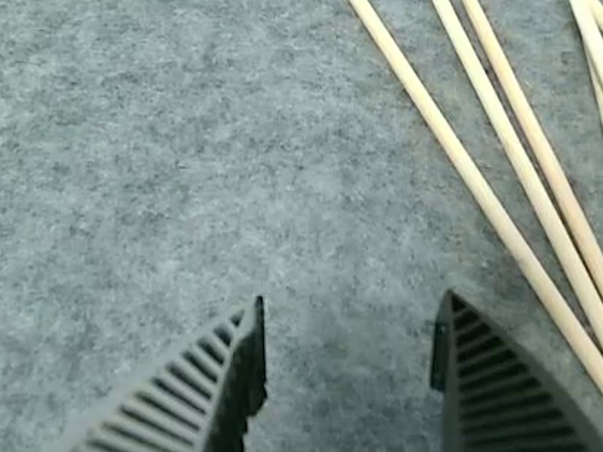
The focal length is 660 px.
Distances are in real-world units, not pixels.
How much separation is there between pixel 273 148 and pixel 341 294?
5.3 cm

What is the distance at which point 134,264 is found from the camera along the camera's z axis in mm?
193

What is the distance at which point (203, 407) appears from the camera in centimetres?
10.0

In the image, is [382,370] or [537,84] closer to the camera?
[382,370]

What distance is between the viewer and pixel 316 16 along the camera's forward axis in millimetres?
239

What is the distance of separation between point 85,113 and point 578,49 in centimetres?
17.5

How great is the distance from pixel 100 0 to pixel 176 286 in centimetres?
11.5

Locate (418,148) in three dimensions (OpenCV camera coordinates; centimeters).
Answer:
(3.9, -2.5, 21.5)

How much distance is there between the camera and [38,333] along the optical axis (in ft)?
0.604

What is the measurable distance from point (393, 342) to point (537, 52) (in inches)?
4.86

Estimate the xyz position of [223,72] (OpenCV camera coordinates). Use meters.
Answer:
(-0.027, -0.052, 0.225)

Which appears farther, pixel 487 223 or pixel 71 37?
pixel 71 37

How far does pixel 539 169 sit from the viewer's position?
21.6 centimetres

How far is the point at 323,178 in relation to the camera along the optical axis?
0.209 meters

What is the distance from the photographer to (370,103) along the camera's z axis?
0.730 feet

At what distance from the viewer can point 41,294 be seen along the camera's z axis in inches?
7.44

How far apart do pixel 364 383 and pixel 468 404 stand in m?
0.091

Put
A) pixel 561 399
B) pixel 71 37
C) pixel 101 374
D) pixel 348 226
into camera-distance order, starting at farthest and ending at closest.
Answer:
pixel 71 37 → pixel 348 226 → pixel 101 374 → pixel 561 399

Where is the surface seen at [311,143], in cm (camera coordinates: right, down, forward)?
(0.3, -2.7, 21.4)

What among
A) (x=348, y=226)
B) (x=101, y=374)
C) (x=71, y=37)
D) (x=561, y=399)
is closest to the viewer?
(x=561, y=399)

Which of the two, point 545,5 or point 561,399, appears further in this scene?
point 545,5

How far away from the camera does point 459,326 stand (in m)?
0.111

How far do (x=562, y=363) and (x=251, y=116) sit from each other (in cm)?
12.1
